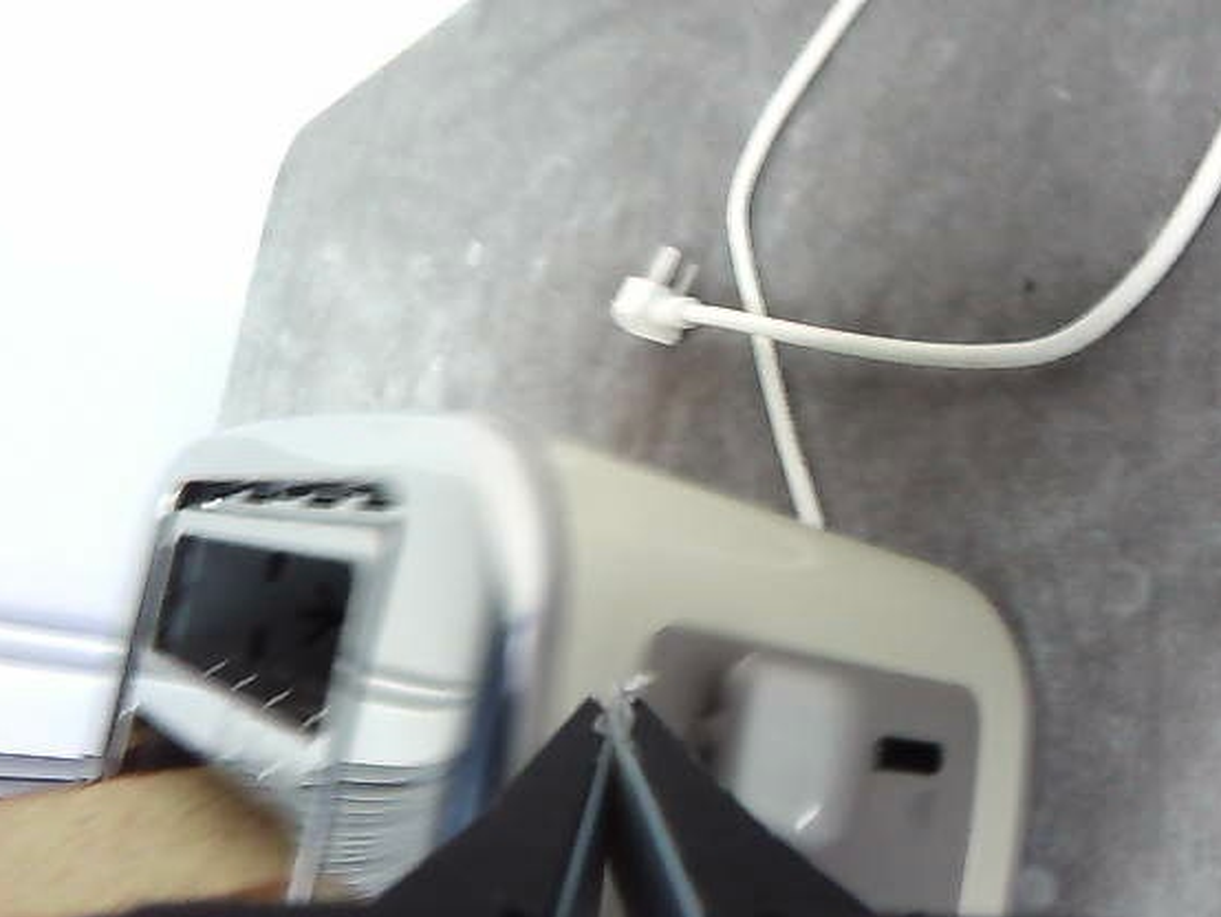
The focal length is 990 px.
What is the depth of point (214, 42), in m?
0.914
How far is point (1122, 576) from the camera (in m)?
0.268
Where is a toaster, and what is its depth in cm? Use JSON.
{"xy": [389, 596], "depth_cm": 19.5}
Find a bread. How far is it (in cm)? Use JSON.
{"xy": [36, 860], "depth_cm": 21.4}
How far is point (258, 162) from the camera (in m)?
0.983
